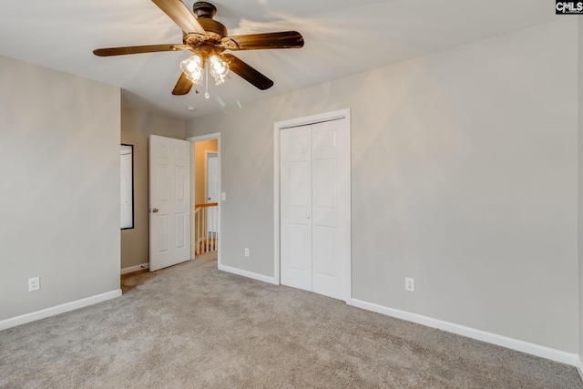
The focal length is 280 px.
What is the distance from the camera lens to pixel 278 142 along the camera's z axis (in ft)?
11.8

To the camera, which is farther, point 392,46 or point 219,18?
point 392,46

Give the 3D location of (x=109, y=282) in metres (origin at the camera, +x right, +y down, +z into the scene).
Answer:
(-2.06, 1.00, 3.17)

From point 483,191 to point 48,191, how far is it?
3.96 m

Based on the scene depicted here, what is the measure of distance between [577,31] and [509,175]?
1035 mm

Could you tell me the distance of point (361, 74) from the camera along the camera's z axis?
288 centimetres

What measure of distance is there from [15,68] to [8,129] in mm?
560

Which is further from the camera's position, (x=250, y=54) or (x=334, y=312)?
(x=334, y=312)

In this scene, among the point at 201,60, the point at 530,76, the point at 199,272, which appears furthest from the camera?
the point at 199,272

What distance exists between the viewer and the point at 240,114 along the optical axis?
3.97m

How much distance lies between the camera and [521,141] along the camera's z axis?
211 centimetres

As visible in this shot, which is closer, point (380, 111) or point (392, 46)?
point (392, 46)

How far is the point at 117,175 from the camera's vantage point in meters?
3.25

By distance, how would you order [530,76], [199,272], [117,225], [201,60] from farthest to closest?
[199,272] → [117,225] → [530,76] → [201,60]

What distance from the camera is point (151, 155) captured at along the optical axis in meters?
4.12

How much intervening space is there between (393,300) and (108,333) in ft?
8.46

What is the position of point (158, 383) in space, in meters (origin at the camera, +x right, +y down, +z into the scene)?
(-0.85, 1.20, 1.78)

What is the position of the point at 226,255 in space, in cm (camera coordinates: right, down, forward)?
(-97, 91, 417)

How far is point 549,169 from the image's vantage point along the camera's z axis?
6.63 ft

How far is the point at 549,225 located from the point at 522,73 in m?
1.15

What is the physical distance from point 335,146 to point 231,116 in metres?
1.75

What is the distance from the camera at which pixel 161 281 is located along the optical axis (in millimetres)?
3689

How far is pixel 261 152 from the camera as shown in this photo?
147 inches
